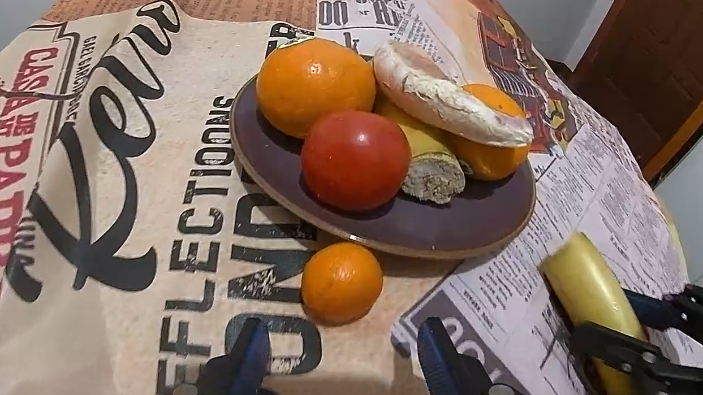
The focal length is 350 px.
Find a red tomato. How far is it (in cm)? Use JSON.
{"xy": [356, 157], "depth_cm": 14.1}
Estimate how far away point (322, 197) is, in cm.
15.4
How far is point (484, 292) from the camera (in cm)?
16.8
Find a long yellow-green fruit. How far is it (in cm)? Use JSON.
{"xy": [592, 303], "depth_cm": 15.1}
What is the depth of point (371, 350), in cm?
14.4
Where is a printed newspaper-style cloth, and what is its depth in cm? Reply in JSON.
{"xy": [90, 211], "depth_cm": 14.8}
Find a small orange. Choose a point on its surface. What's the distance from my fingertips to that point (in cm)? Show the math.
Where the fingertips would meet: pixel (344, 327), depth ≈ 13.1 cm
Small orange: pixel (341, 281), depth ≈ 13.1 cm
Forward = object depth - fingertip depth = 13.1 - 13.1 = 0.0 cm
Right of the fingertips ≈ -0.1 cm
Down from the fingertips ≈ -1.8 cm
Distance = √(forward² + right² + down²) = √(0.0² + (-0.1)² + (-1.8)²) = 1.8 cm
